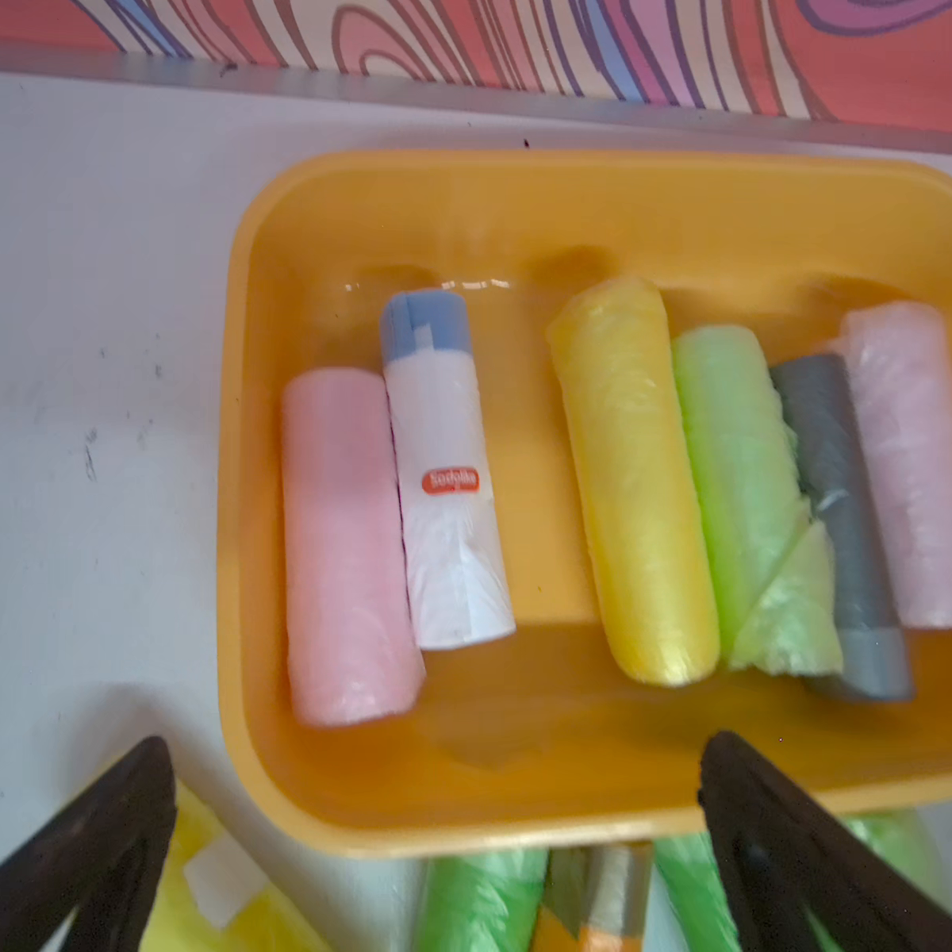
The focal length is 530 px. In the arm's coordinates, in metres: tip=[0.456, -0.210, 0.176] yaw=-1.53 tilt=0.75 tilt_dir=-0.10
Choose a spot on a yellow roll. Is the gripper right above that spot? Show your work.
Yellow roll: at (611, 342)
Where the gripper would land: (393, 693)
Error right in the picture ≈ 0.094 m
Error up in the picture ≈ 0.136 m
Picture right, in the arm's axes = (cos(yaw), sin(yaw)) = (cos(-1.53), sin(-1.53)) = (0.041, -0.999)
Picture up, in the arm's axes = (-sin(yaw), cos(yaw)) = (0.999, 0.041)
Move = error right × picture right + error up × picture up = 0.094 × (0.041, -0.999) + 0.136 × (0.999, 0.041) = (0.140, -0.088) m
Target = tip + move = (0.456, -0.210) + (0.140, -0.088) = (0.596, -0.298) m
Length of the move = √(0.140² + (-0.088)²) = 0.165 m
Lined up (within 0.02 m)? 0.165 ≥ 0.02, so no
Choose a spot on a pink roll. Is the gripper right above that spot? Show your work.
Pink roll: at (357, 662)
Where the gripper would land: (393, 693)
Error right in the picture ≈ -0.015 m
Error up in the picture ≈ 0.011 m
Picture right, in the arm's axes = (cos(yaw), sin(yaw)) = (cos(-1.53), sin(-1.53)) = (0.041, -0.999)
Picture up, in the arm's axes = (-sin(yaw), cos(yaw)) = (0.999, 0.041)
Move = error right × picture right + error up × picture up = -0.015 × (0.041, -0.999) + 0.011 × (0.999, 0.041) = (0.010, 0.015) m
Target = tip + move = (0.456, -0.210) + (0.010, 0.015) = (0.466, -0.195) m
Length of the move = √(0.010² + 0.015²) = 0.018 m
Lined up (within 0.02 m)? 0.018 < 0.02, so yes
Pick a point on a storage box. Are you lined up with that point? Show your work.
Storage box: at (536, 748)
Where the gripper would land: (393, 693)
Error right in the picture ≈ 0.062 m
Error up in the picture ≈ -0.024 m
Picture right, in the arm's axes = (cos(yaw), sin(yaw)) = (cos(-1.53), sin(-1.53)) = (0.041, -0.999)
Picture up, in the arm's axes = (-sin(yaw), cos(yaw)) = (0.999, 0.041)
Move = error right × picture right + error up × picture up = 0.062 × (0.041, -0.999) + (-0.024) × (0.999, 0.041) = (-0.021, -0.063) m
Target = tip + move = (0.456, -0.210) + (-0.021, -0.063) = (0.435, -0.273) m
Length of the move = √((-0.021)² + (-0.063)²) = 0.066 m
Lined up (within 0.02 m)? 0.066 ≥ 0.02, so no
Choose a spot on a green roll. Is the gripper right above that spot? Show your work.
Green roll: at (769, 547)
Where the gripper would land: (393, 693)
Error right in the picture ≈ 0.154 m
Error up in the picture ≈ 0.052 m
Picture right, in the arm's axes = (cos(yaw), sin(yaw)) = (cos(-1.53), sin(-1.53)) = (0.041, -0.999)
Picture up, in the arm's axes = (-sin(yaw), cos(yaw)) = (0.999, 0.041)
Move = error right × picture right + error up × picture up = 0.154 × (0.041, -0.999) + 0.052 × (0.999, 0.041) = (0.058, -0.152) m
Target = tip + move = (0.456, -0.210) + (0.058, -0.152) = (0.514, -0.362) m
Length of the move = √(0.058² + (-0.152)²) = 0.163 m
Lined up (within 0.02 m)? 0.163 ≥ 0.02, so no
